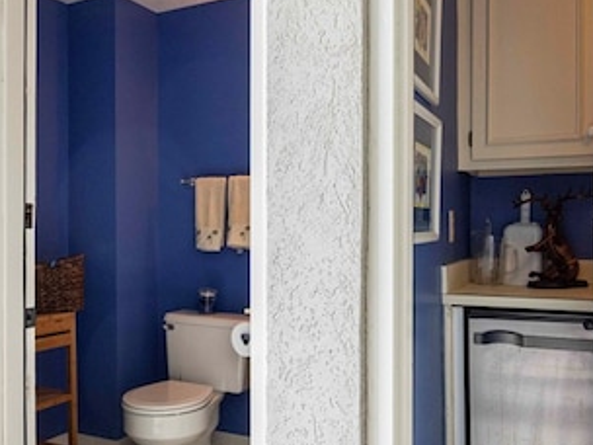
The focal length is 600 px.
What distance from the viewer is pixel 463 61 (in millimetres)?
2395

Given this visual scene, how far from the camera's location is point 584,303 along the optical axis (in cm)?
194

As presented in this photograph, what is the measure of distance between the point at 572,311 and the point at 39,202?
7.92 ft

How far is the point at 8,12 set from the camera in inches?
59.7

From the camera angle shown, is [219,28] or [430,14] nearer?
[430,14]

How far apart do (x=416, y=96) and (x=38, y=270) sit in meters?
1.88

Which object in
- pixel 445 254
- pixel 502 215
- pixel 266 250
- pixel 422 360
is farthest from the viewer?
pixel 502 215

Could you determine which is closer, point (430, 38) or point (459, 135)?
point (430, 38)

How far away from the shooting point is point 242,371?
9.37ft

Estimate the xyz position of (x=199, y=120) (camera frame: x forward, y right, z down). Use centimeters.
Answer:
(325, -54, -56)

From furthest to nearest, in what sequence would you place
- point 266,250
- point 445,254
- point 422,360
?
point 445,254
point 422,360
point 266,250

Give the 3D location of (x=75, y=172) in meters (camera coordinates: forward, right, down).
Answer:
(3.12, -1.20, -0.27)

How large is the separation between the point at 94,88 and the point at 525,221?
218 centimetres

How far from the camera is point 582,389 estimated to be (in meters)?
1.93

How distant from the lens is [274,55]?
1160 millimetres

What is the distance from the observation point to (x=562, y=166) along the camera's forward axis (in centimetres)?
233

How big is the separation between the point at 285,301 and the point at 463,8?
170cm

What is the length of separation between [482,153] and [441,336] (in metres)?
0.76

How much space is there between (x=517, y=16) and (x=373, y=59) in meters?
1.44

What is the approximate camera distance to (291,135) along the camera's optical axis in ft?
3.76

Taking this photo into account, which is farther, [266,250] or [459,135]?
[459,135]

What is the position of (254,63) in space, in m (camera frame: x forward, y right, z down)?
(1.18, -0.09, -0.31)

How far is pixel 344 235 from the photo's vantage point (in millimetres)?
1102
